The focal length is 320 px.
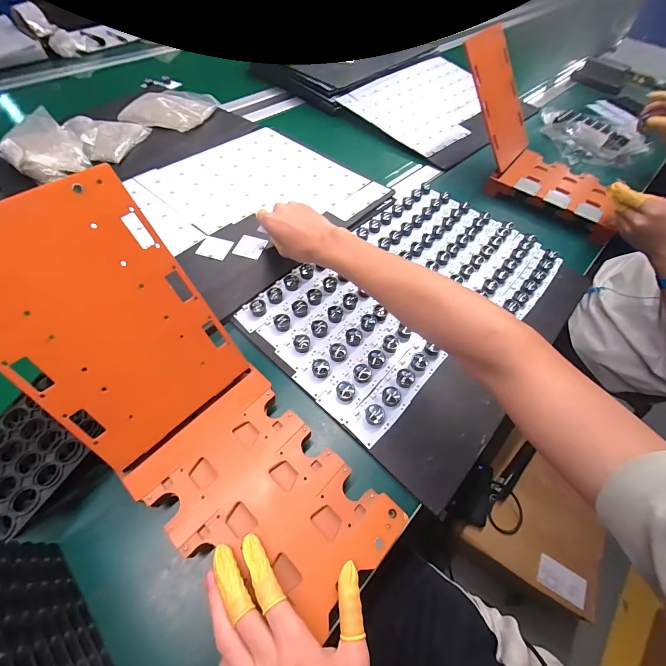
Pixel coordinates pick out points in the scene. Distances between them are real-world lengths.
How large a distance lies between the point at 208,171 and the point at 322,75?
0.420 metres

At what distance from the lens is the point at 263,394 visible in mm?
375

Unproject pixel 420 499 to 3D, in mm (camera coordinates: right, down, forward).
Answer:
(96, 182, 351)

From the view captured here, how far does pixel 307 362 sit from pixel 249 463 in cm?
14.4

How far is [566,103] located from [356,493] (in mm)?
1369

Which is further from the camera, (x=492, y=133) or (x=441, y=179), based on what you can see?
(x=441, y=179)

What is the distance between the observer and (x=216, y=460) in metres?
0.333

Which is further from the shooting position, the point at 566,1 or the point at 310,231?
the point at 566,1

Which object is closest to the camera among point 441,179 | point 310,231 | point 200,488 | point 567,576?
point 200,488

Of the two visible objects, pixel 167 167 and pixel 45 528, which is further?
pixel 167 167

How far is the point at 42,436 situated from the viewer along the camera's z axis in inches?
12.61

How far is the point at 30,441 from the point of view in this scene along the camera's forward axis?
1.034ft

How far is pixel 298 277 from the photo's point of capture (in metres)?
0.507

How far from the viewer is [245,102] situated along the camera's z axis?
852 mm

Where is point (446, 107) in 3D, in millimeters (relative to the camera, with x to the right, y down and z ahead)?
(295, -589, 841)

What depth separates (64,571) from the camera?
11.64 inches

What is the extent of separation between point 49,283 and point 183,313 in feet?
0.345

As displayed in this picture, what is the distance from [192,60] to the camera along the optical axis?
42.61 inches

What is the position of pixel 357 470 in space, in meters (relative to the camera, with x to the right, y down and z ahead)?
(0.028, 0.156, 0.366)

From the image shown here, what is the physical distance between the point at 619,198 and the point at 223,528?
0.726 meters

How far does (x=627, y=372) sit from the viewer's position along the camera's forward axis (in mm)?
668

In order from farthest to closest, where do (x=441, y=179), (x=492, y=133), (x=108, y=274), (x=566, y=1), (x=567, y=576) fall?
(x=566, y=1) > (x=567, y=576) > (x=441, y=179) > (x=492, y=133) > (x=108, y=274)

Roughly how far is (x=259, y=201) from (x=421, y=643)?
690 millimetres
